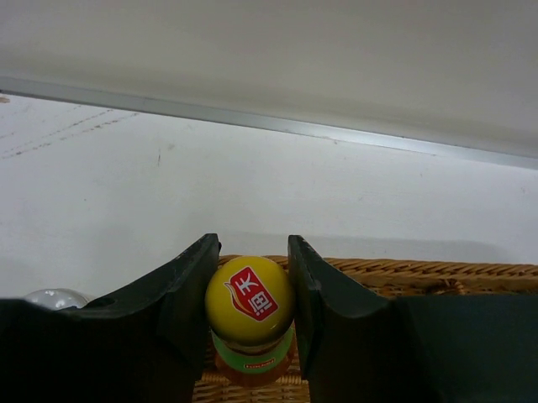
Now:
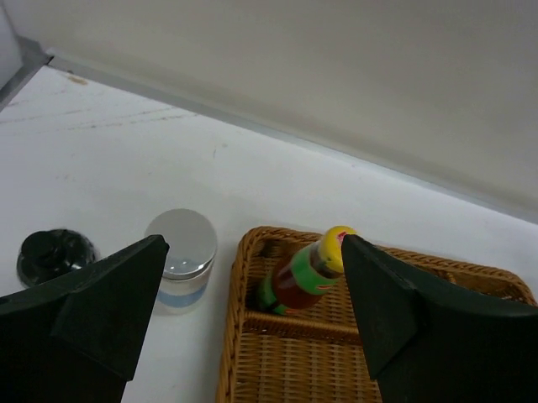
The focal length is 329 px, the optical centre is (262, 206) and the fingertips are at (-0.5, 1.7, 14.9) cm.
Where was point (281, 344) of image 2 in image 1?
[246, 394]
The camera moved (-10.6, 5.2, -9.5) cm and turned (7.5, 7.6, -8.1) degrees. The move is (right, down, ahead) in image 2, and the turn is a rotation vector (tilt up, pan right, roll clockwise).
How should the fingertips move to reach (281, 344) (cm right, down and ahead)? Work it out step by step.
In image 1: (246, 394)
Lens distortion: small
Corrected for the turn = (246, 394) rotated by (-7.5, -7.6, 8.1) degrees = (165, 453)
Shift in x = 165 - 281 = -116 px
Pixels from centre = 165 - 262 = -97 px
Depth = (focal length · move right - pixels from centre · move ahead) / shift = (329 · (-10.6) - (-97) · (-9.5)) / (-116) = (-3487.4 - 921.5) / (-116) = -4408.9 / (-116) = 38.0 cm
Right of the camera ≈ 2.1 cm
Down from the camera ≈ 16.1 cm
From the fingertips = (right, down, depth) - fingertips = (2.1, 16.1, 38.0) - (-0.5, 1.7, 14.9) = (2.6, 14.4, 23.1) cm
Between the fingers? no
